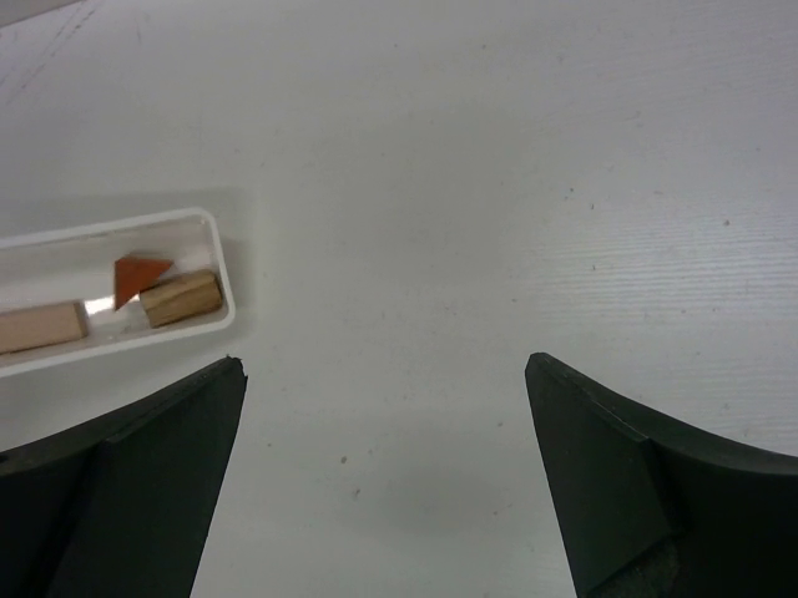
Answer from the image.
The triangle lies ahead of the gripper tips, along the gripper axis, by 23.4 cm.
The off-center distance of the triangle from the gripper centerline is 24.3 cm left.
